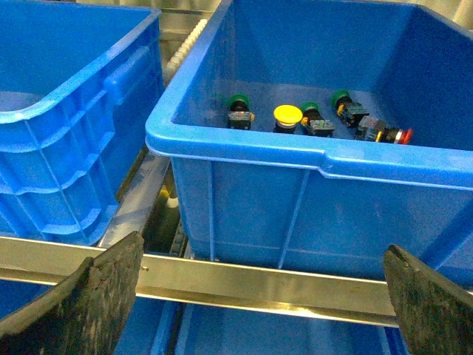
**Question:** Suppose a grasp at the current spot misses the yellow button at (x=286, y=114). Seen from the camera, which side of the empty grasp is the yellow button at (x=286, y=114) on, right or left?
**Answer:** right

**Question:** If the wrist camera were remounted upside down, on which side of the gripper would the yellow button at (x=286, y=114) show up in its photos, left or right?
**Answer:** left

